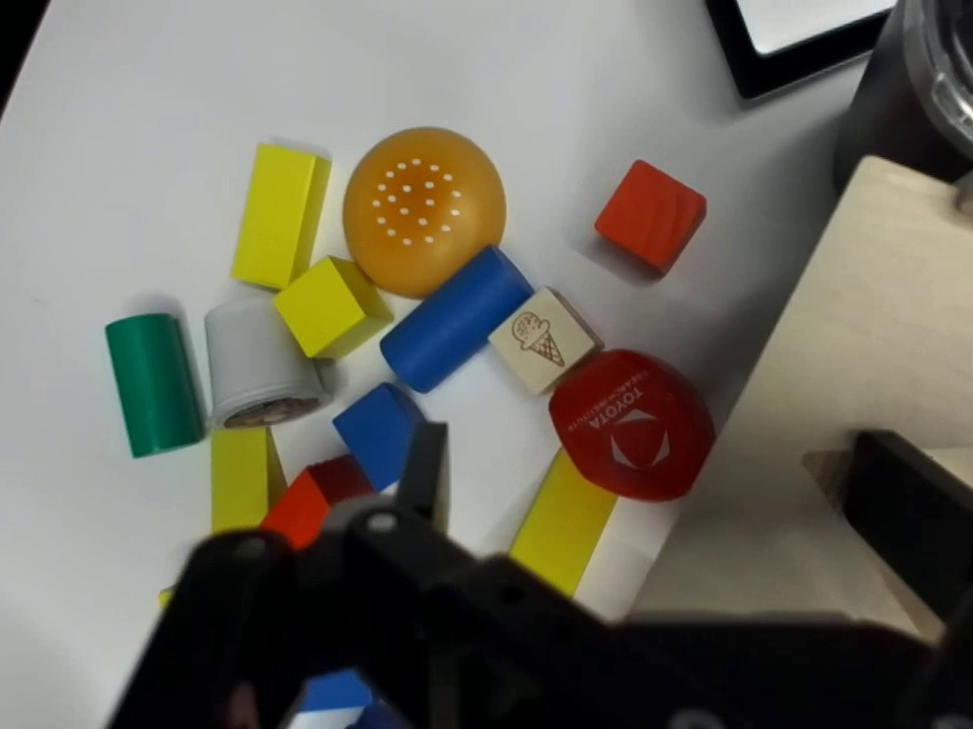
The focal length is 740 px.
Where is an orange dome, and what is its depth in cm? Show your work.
Pixel: (426, 193)
Edge pixels: (352, 256), (487, 157)
Span in pixels = sqrt((487 - 352)**2 + (256 - 157)**2) = 167 px
Physical span ~ 6.7 cm
Depth = focal length * physical span / span in pixels = 740 * 6.7 / 167 = 29.7 cm
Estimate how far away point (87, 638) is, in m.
0.358
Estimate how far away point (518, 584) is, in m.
0.094
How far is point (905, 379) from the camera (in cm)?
15.4
